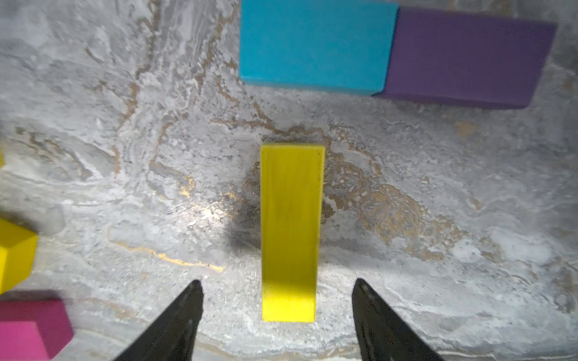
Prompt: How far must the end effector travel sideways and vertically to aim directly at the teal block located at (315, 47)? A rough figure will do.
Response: Right: 1 cm and up: 10 cm.

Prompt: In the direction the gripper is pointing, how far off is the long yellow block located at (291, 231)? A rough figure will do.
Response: 1 cm.

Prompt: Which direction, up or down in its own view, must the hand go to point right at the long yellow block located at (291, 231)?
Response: Up.

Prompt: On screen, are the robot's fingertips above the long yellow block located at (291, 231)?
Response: No.

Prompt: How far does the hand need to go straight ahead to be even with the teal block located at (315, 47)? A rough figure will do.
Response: 3 cm.

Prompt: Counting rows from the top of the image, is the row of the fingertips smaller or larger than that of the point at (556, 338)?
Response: Smaller.

